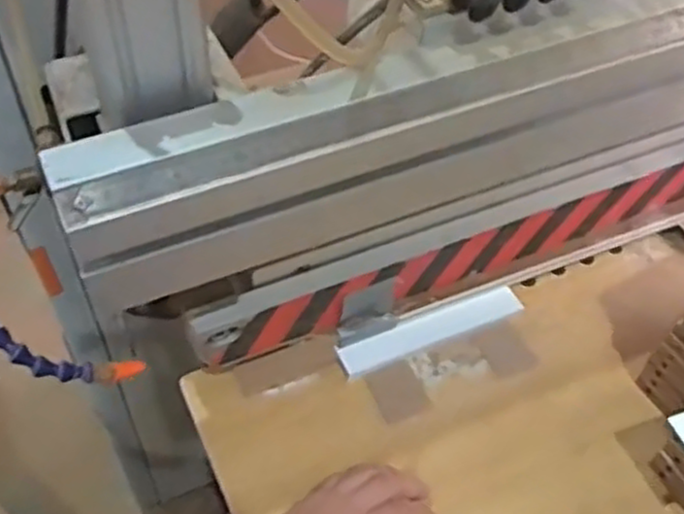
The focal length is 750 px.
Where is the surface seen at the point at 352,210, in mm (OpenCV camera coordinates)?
(7, -33, 551)

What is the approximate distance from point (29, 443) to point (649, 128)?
147.2 cm

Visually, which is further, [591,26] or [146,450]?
[146,450]

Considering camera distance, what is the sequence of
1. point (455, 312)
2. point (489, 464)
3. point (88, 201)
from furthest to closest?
point (455, 312), point (489, 464), point (88, 201)

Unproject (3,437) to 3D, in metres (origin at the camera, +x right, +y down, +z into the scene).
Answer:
(-0.764, 0.407, 1.626)

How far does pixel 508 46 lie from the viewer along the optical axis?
1.649 feet

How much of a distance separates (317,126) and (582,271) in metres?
0.348

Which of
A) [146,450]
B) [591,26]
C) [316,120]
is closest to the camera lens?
[316,120]

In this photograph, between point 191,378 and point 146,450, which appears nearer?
point 191,378

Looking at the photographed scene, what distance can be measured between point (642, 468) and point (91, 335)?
651 mm

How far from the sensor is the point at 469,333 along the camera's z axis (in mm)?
645

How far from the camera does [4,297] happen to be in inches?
68.82

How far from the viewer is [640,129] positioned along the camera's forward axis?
0.602m

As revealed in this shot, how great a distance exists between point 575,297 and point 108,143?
0.435 meters

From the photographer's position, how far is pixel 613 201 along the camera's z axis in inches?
26.29

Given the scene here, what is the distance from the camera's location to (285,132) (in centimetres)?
44.5

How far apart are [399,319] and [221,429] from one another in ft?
0.564

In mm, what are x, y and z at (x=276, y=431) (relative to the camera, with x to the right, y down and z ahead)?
(-52, 138, 583)

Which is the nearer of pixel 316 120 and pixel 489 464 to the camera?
pixel 316 120

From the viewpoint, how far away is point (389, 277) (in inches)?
23.36

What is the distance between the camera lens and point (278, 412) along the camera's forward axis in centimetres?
59.3

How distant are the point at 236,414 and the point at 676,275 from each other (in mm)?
417

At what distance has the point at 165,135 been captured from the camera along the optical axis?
43.4cm
